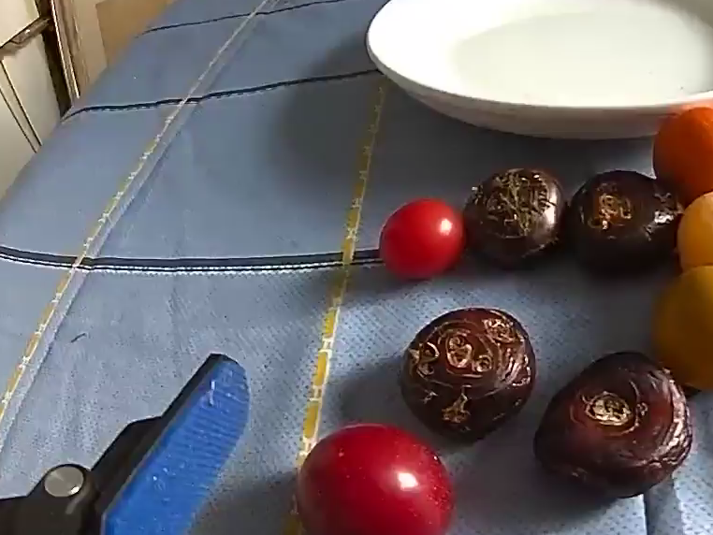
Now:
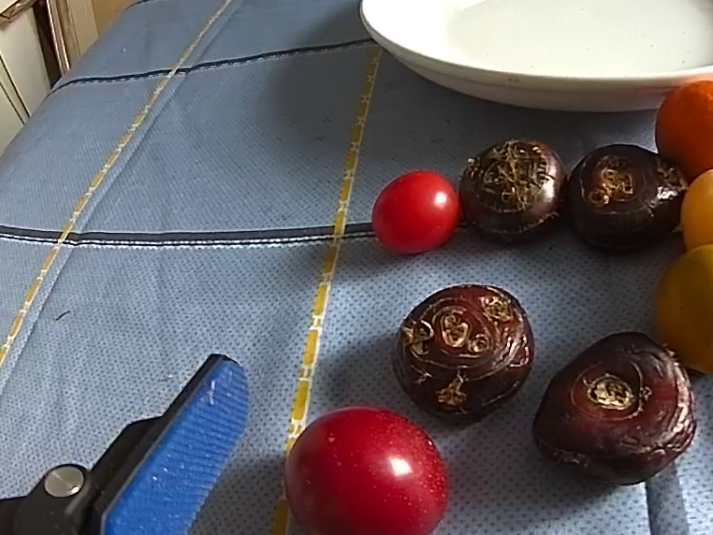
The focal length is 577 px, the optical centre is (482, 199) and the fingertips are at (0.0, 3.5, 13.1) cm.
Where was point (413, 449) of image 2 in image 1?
[418, 463]
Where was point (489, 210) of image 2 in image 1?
[493, 237]
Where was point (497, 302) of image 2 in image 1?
[500, 324]
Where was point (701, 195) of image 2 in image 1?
[696, 219]
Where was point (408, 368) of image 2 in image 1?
[414, 387]
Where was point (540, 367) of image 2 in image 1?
[541, 386]
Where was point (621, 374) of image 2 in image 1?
[619, 391]
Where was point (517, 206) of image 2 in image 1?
[519, 232]
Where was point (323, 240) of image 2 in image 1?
[332, 267]
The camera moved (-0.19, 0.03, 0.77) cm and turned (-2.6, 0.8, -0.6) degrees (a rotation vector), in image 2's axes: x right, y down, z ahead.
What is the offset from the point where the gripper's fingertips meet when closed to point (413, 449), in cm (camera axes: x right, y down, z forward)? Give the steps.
Same point in image 1: (418, 463)
Lens distortion: too large to triangulate
Estimated depth ≈ 12.4 cm
Right of the camera ≈ -1.6 cm
Down from the camera ≈ 5.8 cm
From the fingertips = (right, down, depth) - fingertips = (-1.6, 5.8, 12.4) - (0.0, 3.5, 13.1) = (-1.6, 2.3, -0.7) cm
If I closed now, would that point be between the fingertips? no
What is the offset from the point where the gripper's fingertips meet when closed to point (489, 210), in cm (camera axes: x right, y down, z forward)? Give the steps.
Same point in image 1: (493, 237)
Lens distortion: small
With the camera's turn undone = (493, 237) rotated by (2.6, -0.8, 0.6) degrees = (485, 211)
Shift in x = 485 - 489 = -4 px, too small to triangulate
Estimated depth ≈ 20.3 cm
Right of the camera = (x - centre x) · depth / focal length = (489 - 482) · 20.3 / 577 = 0.2 cm
Down from the camera = (y - centre y) · depth / focal length = (210 - 199) · 20.3 / 577 = 0.4 cm
From the fingertips = (right, down, depth) - fingertips = (0.2, 0.4, 20.3) - (0.0, 3.5, 13.1) = (0.2, -3.1, 7.2) cm
If I closed now, would that point be between the fingertips? no
